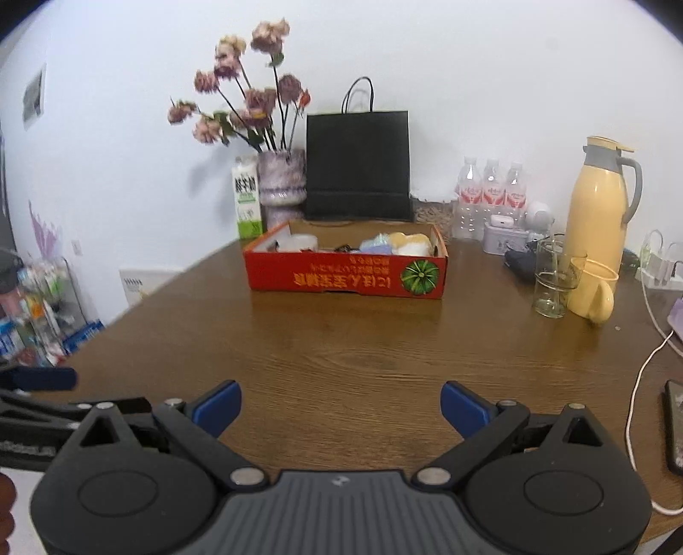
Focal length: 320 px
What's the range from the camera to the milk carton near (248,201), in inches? 32.2 in.
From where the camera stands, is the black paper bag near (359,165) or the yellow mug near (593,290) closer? The yellow mug.
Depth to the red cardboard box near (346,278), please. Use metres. 0.493 m.
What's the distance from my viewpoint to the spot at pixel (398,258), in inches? 18.2 in.
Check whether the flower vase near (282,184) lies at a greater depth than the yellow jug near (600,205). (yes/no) Yes.
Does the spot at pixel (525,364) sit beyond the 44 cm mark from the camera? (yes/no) No.
